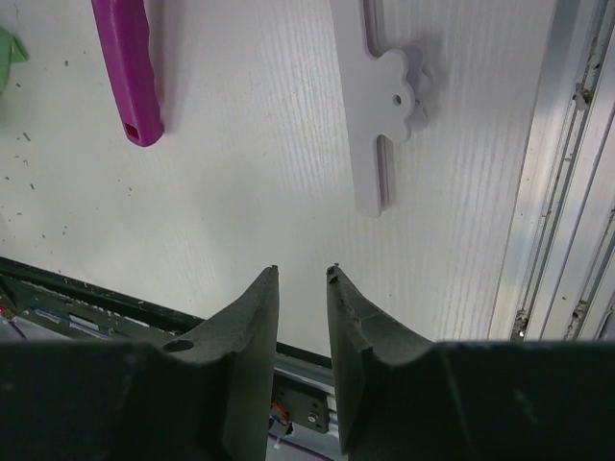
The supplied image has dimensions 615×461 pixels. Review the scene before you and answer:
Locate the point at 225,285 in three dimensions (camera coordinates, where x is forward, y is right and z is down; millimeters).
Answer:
(366, -80, 53)

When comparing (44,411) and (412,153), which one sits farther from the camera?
(412,153)

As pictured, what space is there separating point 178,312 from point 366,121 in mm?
337

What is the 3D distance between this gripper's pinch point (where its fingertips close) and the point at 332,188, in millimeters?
113

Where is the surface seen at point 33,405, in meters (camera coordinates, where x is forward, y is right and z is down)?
(0.031, -0.023, 0.015)

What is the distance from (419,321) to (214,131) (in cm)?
20.6

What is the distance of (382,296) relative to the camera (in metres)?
0.28

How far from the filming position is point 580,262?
23.6cm

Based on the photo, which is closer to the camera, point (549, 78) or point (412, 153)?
point (549, 78)

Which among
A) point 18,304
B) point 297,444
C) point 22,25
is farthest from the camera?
point 18,304

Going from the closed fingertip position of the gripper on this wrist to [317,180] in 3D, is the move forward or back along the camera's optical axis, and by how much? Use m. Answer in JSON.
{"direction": "forward", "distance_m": 0.103}

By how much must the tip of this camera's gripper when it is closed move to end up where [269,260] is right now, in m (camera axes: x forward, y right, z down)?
(0.170, -0.030, 0.008)

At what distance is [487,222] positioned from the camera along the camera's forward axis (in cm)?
21.7

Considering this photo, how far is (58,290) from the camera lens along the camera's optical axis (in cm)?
56.9

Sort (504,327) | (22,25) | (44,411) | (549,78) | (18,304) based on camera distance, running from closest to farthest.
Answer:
(44,411) < (549,78) < (504,327) < (22,25) < (18,304)

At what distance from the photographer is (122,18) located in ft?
0.68

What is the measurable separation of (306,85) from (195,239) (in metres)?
0.19

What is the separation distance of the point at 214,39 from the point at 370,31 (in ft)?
0.33

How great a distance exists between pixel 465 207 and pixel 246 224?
0.17 m

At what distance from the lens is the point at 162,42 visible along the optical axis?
247mm

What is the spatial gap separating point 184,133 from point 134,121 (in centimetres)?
3.6

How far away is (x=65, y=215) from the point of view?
1.411ft

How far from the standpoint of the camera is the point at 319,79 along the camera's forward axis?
0.21 m

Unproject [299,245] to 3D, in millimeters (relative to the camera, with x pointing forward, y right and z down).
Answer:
(294, -6, 11)

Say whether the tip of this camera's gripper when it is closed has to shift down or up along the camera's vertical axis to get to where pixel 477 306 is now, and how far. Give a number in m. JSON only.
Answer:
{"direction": "down", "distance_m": 0.034}

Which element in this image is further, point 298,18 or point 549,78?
point 298,18

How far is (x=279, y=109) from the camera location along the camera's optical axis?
23.7 cm
